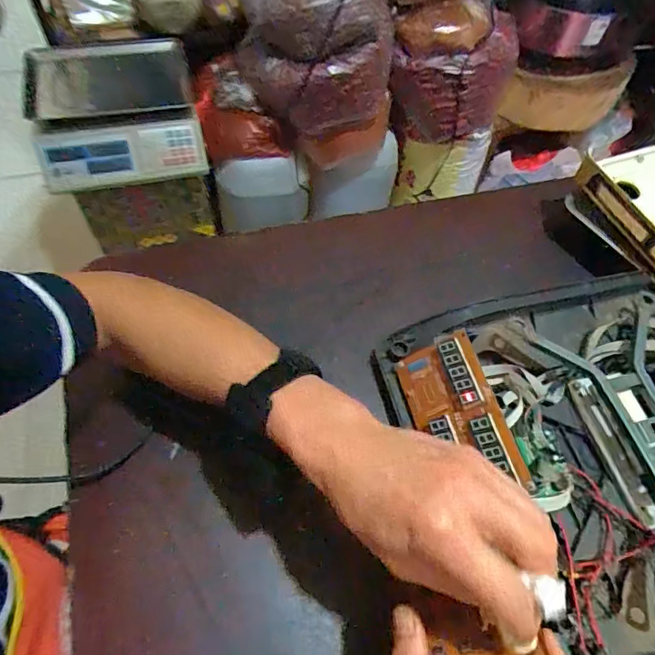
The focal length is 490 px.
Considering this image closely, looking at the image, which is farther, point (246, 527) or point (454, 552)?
point (246, 527)

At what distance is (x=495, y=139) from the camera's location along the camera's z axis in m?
1.330

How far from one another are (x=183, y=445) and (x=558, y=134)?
4.352 ft

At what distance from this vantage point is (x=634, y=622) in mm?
371

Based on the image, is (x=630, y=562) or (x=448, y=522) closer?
(x=448, y=522)

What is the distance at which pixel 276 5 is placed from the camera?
0.858 meters

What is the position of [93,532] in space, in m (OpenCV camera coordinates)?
(-0.200, 0.175, 0.417)

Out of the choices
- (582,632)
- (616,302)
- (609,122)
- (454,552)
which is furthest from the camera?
(609,122)

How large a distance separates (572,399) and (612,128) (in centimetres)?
132.5

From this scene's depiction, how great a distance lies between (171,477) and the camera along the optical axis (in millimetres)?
440

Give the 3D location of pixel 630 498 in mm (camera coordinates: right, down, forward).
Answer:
(266, 151, 430)

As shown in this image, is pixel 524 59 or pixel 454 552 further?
pixel 524 59

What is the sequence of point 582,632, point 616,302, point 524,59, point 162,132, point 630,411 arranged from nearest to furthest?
point 582,632, point 630,411, point 616,302, point 162,132, point 524,59

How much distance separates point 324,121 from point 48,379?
859 mm

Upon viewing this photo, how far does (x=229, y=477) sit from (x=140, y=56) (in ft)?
3.426

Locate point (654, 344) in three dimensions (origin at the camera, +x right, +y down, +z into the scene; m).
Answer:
(0.332, 0.017, 0.496)

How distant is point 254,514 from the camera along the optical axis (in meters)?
0.426

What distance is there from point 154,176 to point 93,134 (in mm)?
136

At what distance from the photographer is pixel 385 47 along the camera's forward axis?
38.55 inches

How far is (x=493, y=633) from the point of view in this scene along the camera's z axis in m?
0.291

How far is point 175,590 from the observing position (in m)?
0.400

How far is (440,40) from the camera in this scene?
100.6cm

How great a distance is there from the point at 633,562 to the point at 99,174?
1.091 meters
